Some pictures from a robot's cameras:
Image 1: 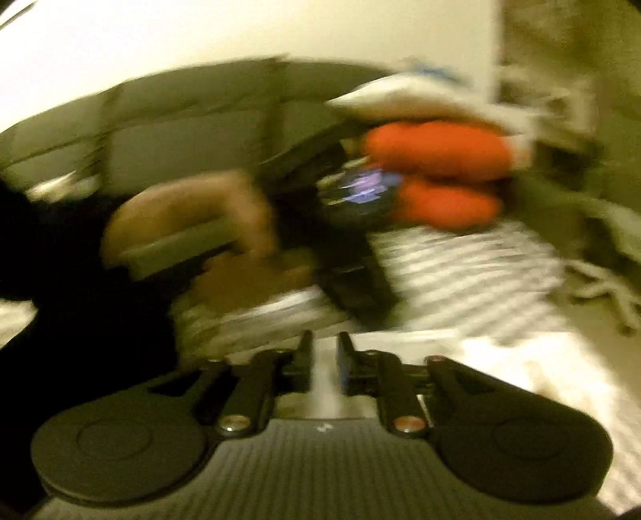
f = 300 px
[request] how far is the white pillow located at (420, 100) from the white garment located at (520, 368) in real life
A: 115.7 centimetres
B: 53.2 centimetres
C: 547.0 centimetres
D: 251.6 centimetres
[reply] B: 53.2 centimetres
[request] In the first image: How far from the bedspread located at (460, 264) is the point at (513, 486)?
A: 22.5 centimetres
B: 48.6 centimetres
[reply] B: 48.6 centimetres
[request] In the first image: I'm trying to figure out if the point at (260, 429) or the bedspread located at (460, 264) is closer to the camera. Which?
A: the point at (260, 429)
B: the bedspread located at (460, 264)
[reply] A: the point at (260, 429)
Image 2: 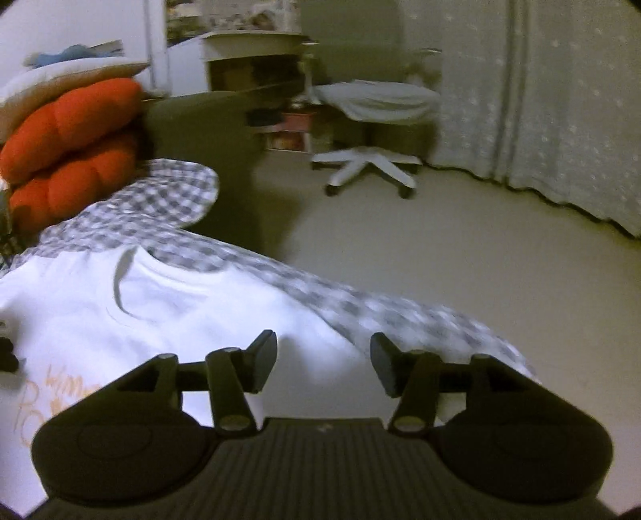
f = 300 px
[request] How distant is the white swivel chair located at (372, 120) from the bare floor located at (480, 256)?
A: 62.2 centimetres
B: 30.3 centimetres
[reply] A: 62.2 centimetres
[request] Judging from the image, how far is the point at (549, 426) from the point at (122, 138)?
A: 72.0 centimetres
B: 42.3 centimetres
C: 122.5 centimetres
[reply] A: 72.0 centimetres
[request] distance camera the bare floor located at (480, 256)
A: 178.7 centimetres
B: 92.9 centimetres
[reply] B: 92.9 centimetres
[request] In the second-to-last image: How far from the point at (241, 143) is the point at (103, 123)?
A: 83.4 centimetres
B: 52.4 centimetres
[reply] B: 52.4 centimetres
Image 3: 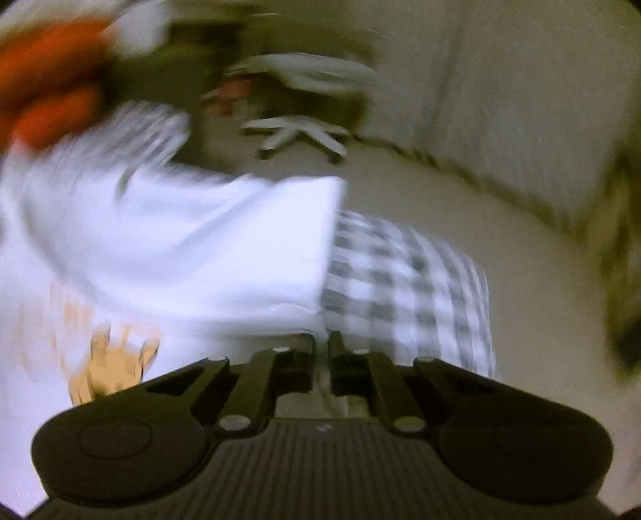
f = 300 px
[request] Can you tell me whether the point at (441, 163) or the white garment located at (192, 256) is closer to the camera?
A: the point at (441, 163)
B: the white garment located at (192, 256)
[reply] B: the white garment located at (192, 256)
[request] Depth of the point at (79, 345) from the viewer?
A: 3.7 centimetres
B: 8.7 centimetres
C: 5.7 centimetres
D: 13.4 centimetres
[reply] D: 13.4 centimetres
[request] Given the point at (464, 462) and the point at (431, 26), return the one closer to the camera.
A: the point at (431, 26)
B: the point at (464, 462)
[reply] B: the point at (464, 462)
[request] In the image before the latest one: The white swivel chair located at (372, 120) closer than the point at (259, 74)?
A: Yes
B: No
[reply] A: Yes
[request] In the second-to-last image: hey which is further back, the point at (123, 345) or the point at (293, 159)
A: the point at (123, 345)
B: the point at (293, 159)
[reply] B: the point at (293, 159)
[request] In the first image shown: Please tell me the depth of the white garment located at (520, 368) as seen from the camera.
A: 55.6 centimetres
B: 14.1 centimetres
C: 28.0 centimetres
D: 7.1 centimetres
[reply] C: 28.0 centimetres
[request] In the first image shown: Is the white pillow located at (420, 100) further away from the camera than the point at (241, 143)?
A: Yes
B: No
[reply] B: No
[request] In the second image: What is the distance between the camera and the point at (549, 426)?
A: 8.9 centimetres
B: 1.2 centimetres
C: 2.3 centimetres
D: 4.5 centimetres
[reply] D: 4.5 centimetres
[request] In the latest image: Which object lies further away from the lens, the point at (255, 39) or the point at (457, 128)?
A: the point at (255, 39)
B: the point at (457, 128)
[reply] B: the point at (457, 128)
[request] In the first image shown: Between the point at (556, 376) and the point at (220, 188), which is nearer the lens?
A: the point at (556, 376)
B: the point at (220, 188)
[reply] B: the point at (220, 188)
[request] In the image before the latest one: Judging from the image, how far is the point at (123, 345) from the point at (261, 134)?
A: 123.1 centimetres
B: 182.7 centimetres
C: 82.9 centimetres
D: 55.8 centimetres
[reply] B: 182.7 centimetres
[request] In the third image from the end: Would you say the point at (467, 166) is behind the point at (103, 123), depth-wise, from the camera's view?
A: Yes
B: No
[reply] B: No
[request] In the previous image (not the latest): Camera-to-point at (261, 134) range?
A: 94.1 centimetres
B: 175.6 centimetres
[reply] B: 175.6 centimetres
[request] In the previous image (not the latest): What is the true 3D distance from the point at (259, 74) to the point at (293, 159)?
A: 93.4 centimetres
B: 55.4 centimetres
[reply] B: 55.4 centimetres
